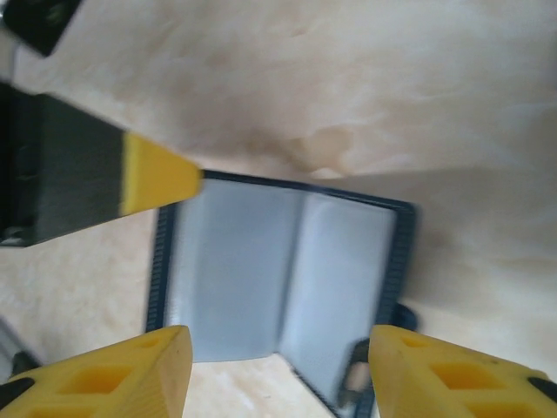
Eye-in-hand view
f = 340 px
<question>At what distance from the camera does the spot at <129, 362> appear? Give it in cm. Round it. Tell me briefly.</question>
<answer>In this image, the depth of the spot at <129, 362> is roughly 7 cm.</answer>
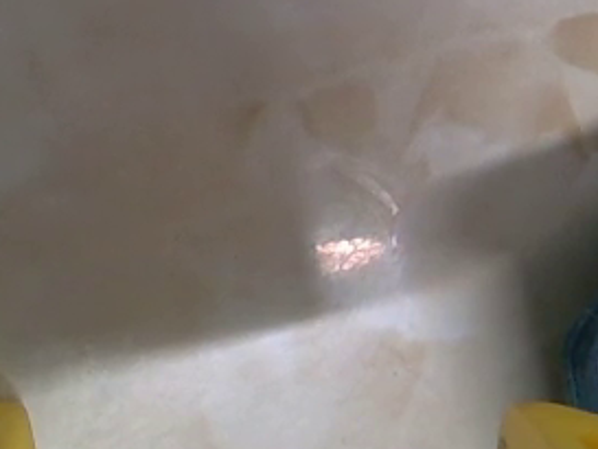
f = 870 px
<question>At what distance from the camera does the spot at <511, 288> appear? Give it in cm. Round it. Tell me briefly.</question>
<answer>In this image, the depth of the spot at <511, 288> is roughly 12 cm.</answer>
